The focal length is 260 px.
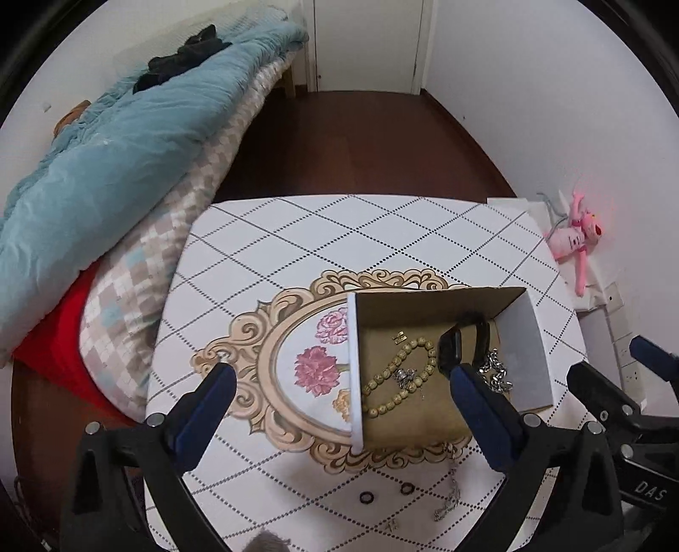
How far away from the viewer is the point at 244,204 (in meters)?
0.349

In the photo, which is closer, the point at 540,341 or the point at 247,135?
the point at 540,341

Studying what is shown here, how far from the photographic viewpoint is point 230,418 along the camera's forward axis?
21.3 cm

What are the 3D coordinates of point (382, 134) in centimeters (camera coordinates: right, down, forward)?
(22.5, -85.7, 126.0)

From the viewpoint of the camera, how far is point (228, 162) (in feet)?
1.606

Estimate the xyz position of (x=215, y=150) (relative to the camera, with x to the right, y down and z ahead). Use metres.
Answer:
(-0.266, -0.291, 0.449)

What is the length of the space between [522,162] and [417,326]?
107.5 cm

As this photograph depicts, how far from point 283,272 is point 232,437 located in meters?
0.187

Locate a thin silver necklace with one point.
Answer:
(453, 494)

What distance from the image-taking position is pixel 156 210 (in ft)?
1.069

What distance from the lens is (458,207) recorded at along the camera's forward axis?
0.353 metres

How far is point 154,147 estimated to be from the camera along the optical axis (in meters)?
0.273

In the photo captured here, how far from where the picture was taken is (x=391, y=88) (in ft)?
5.387

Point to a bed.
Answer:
[127,139]

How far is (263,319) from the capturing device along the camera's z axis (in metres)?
0.265

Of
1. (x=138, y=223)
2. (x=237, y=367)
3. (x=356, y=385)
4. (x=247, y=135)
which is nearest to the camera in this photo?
(x=356, y=385)

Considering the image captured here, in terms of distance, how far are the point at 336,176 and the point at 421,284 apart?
919mm

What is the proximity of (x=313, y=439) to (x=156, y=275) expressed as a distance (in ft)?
0.981

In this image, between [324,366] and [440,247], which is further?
[440,247]
